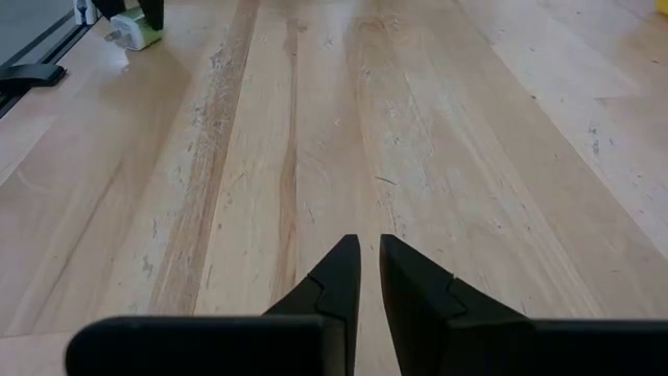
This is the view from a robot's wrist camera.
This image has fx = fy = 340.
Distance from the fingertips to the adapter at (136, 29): 13.4 inches.
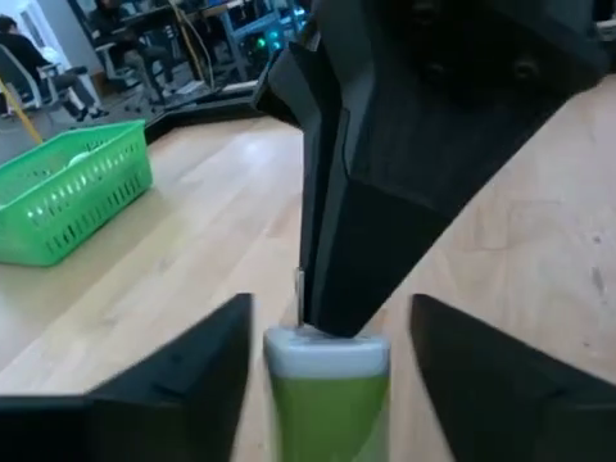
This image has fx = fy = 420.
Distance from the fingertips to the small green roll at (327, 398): 1.0 inches.
